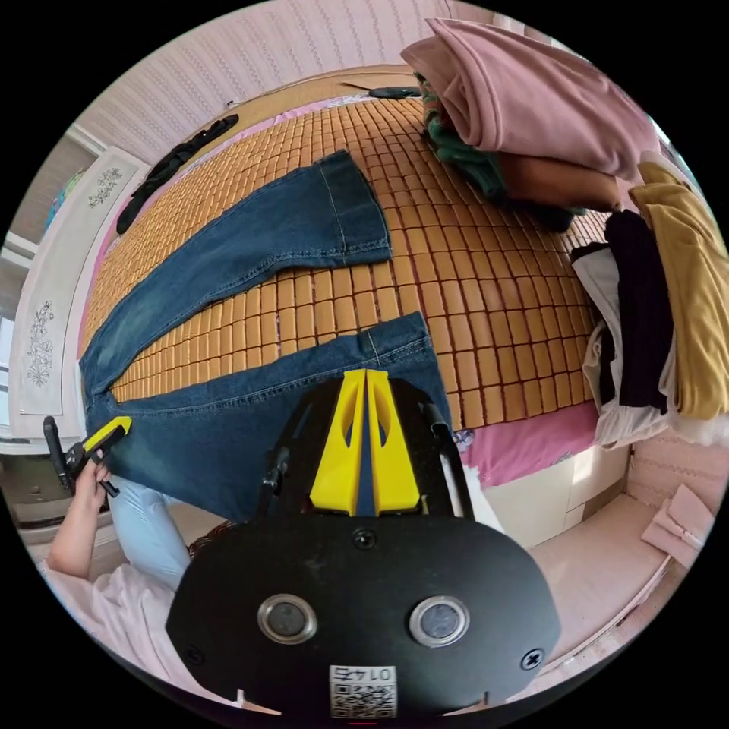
(1) What is the true 3D distance from the spot at pixel (275,338) to the spot at pixel (530,470)? I need it in cm.
Solution: 34.8 centimetres
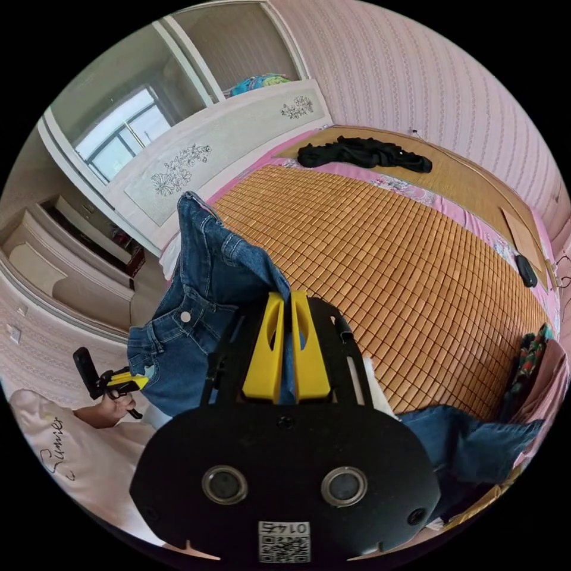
(2) What is the true 3D distance from the spot at pixel (172,182) to the spot at pixel (332,292)? I need it in cm.
Solution: 113.7 centimetres
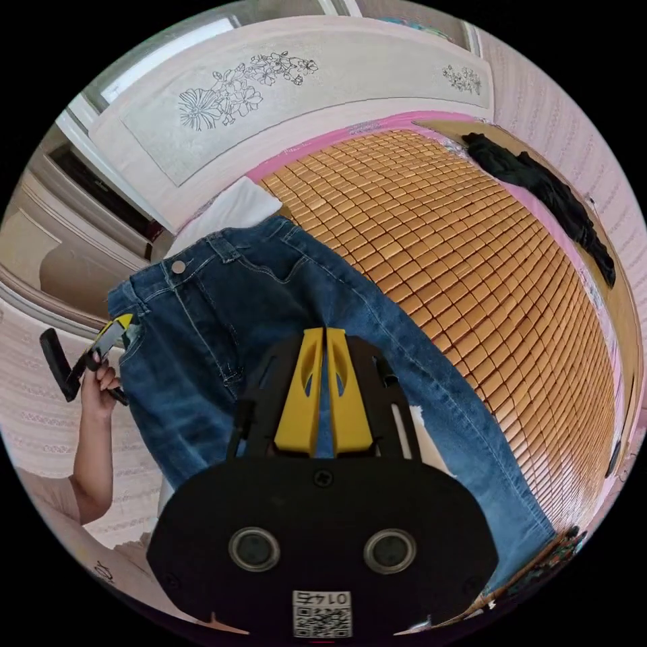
(3) What is the true 3D distance from the spot at pixel (421,470) to the spot at pixel (404,480)? I need it in cm.
Solution: 0.6 centimetres
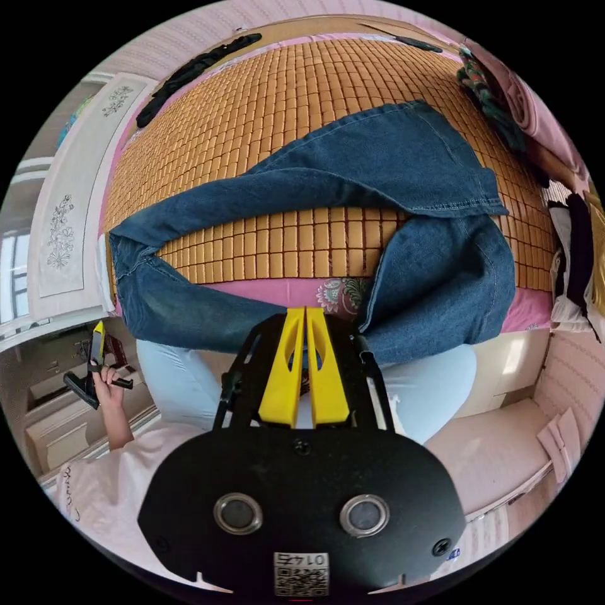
(4) What is the true 3D distance from the spot at pixel (317,282) to the spot at pixel (351,190)? I need it in cm.
Solution: 9.1 centimetres
